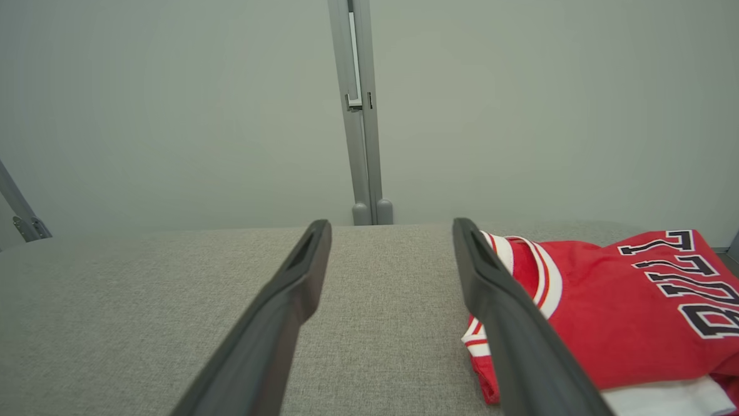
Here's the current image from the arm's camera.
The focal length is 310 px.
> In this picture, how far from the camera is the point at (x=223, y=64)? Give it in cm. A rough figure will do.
58
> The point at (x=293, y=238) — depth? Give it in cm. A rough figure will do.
42
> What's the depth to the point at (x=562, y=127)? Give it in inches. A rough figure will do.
23
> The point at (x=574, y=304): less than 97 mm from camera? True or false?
False.
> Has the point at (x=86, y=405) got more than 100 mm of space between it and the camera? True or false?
True.
